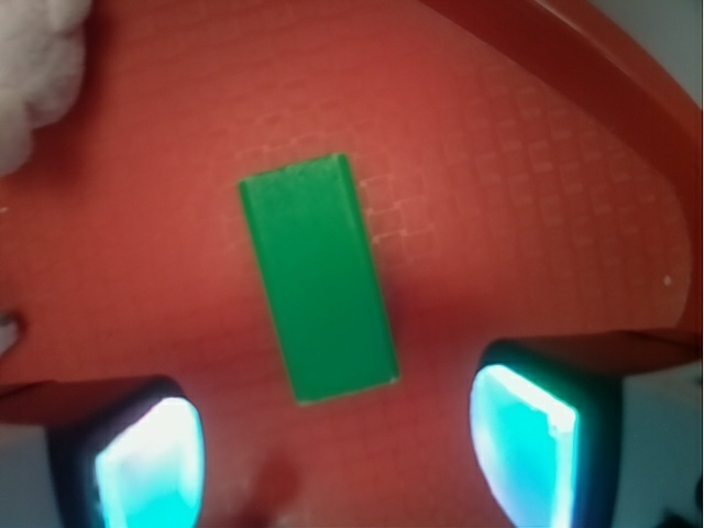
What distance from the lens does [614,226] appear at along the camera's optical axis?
98mm

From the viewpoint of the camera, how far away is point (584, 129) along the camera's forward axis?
9.6cm

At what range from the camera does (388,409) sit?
10.3cm

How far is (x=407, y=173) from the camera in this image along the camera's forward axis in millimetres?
98

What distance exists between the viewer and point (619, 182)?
0.319 feet

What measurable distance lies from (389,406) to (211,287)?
61 millimetres

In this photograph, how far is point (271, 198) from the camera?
85mm

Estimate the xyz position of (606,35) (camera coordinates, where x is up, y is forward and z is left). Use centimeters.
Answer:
(6.2, 8.6, -7.2)

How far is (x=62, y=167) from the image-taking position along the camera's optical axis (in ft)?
0.32

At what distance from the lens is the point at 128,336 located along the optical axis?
0.10m

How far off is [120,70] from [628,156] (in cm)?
14.6

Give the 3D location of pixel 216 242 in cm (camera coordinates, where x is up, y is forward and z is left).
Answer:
(0.7, 10.0, 3.3)

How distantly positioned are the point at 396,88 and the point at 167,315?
8.9 cm

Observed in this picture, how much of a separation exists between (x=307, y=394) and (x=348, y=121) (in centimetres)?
7.2

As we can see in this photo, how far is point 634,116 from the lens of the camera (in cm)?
9.2

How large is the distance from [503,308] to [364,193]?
0.165 feet

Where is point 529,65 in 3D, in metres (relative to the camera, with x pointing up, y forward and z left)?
(0.056, 0.095, -0.054)

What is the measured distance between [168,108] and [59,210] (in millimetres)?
44
